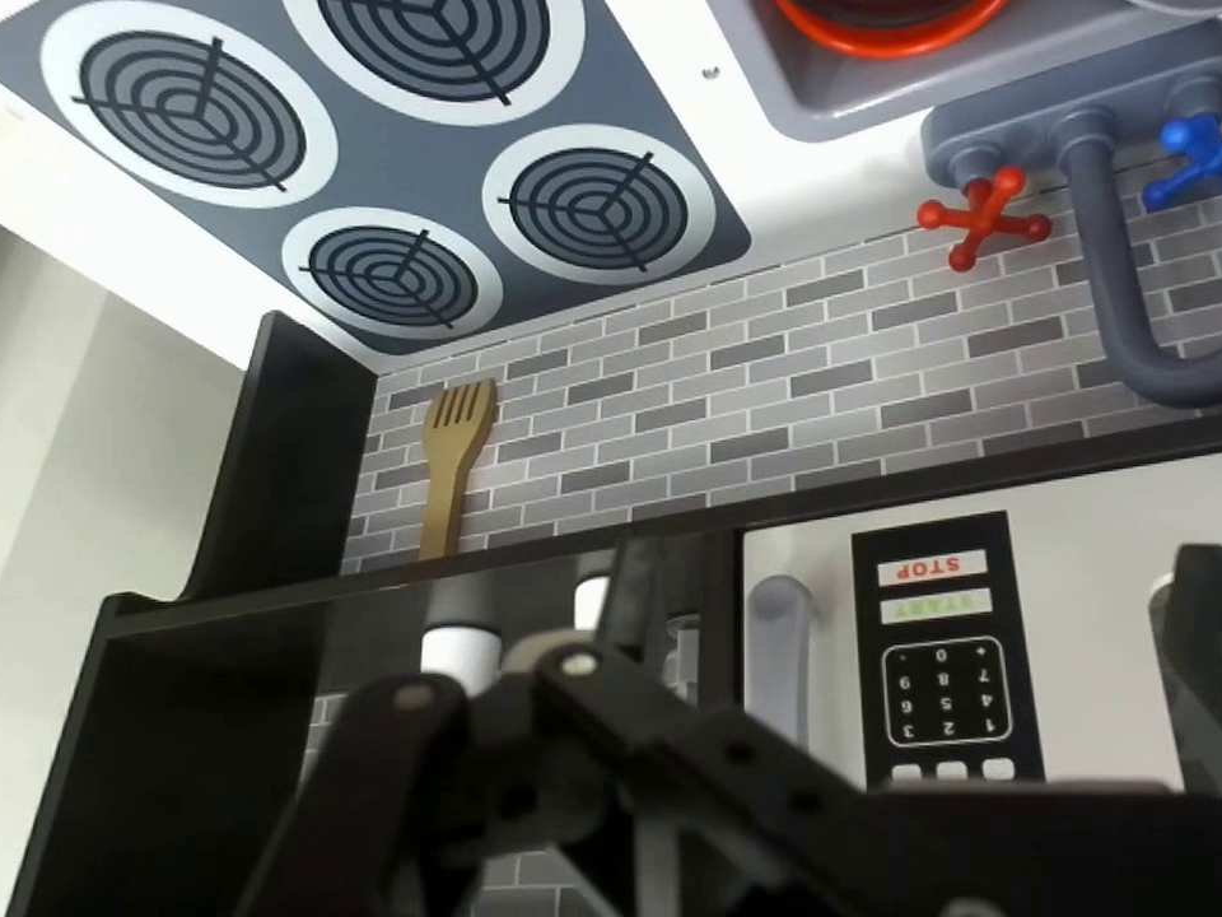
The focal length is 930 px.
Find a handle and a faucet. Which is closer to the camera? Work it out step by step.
Handle: pixel (775, 657), depth ≈ 26.5 cm
Faucet: pixel (1116, 293), depth ≈ 35.1 cm
Compare the depths: 26.5 < 35.1
Closer to the camera: handle
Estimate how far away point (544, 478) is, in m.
0.521
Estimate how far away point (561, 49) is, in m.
0.390
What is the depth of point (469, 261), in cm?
51.1
